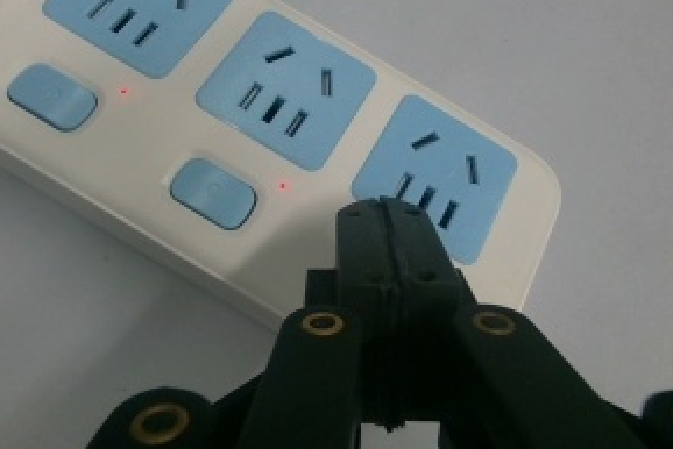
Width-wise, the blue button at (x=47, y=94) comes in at 11 mm.
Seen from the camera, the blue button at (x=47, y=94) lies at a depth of 112 mm.
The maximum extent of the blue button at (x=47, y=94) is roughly 18 mm.
